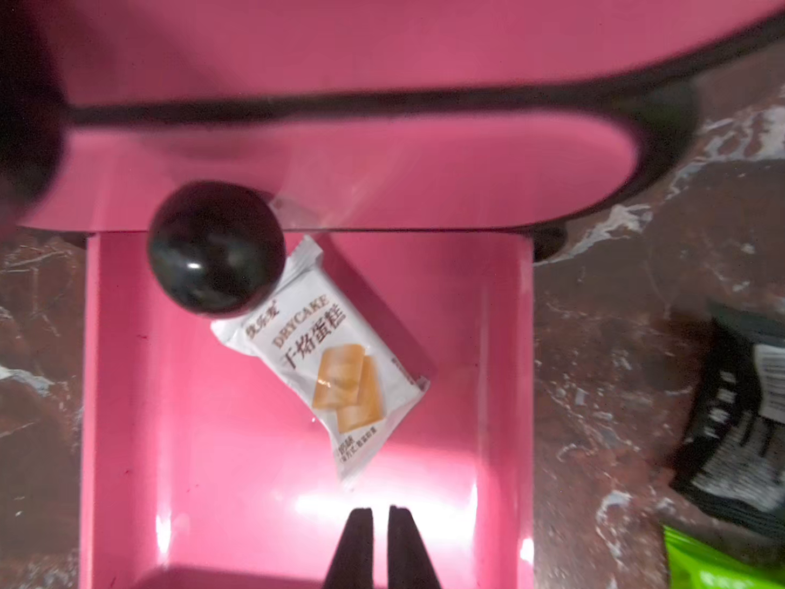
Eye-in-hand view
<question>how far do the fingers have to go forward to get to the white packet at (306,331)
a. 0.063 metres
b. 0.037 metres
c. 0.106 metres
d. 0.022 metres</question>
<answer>a</answer>
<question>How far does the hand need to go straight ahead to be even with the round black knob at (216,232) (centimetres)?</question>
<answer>1.2 centimetres</answer>
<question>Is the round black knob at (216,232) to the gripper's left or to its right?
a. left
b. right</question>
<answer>a</answer>
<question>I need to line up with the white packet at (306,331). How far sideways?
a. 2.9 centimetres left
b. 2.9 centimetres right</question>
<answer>a</answer>
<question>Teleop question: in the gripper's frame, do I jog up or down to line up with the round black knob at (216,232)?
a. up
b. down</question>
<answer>a</answer>
